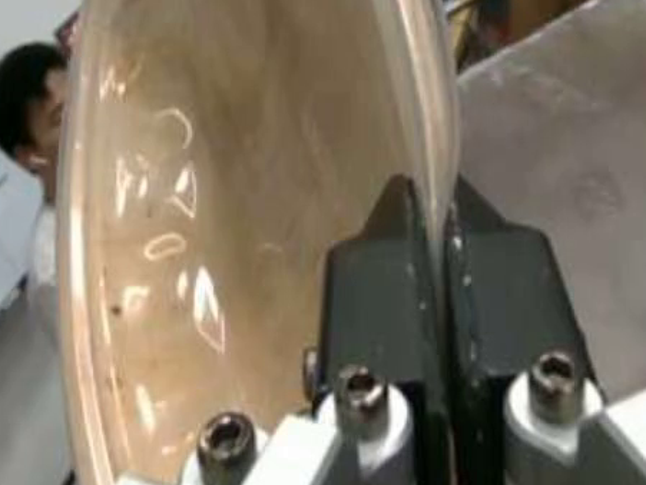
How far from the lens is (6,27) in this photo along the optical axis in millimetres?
2662

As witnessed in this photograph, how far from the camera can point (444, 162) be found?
0.126 meters

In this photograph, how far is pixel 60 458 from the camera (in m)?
2.660

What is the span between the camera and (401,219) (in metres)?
0.122

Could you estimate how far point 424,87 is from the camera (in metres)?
0.127

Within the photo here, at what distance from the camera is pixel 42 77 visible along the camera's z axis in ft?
5.048

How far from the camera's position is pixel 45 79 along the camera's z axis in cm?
154.0
